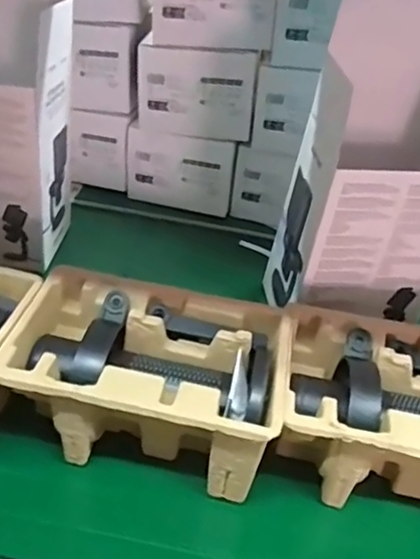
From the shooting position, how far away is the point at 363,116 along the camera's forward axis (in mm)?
627

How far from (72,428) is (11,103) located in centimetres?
33.1

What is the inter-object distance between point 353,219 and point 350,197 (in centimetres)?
2.8

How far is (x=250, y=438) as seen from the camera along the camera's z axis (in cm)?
42.9

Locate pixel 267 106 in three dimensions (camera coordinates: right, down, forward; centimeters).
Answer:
(7.3, -22.2, 73.4)

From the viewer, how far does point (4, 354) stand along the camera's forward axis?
45.4cm

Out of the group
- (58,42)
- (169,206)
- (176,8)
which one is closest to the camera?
(58,42)

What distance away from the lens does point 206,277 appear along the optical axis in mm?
981

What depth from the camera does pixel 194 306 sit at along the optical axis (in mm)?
537

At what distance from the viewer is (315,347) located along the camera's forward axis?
21.80 inches

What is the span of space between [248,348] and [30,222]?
1.011 feet

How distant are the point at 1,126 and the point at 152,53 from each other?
22.1 cm

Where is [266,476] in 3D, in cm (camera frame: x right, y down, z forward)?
(5.2, 18.2, 54.9)

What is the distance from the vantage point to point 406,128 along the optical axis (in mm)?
640

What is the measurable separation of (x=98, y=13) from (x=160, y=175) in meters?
0.23

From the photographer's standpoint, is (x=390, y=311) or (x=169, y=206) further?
(x=169, y=206)

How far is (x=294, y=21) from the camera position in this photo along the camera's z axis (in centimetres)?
67.9

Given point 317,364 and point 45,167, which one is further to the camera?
point 45,167

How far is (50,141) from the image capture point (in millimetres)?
635

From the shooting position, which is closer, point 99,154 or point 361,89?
point 361,89

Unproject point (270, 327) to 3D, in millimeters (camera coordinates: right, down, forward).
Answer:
(54, 43, 531)

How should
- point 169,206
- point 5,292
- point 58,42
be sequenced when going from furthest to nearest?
point 169,206 → point 58,42 → point 5,292

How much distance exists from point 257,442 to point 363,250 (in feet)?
0.82
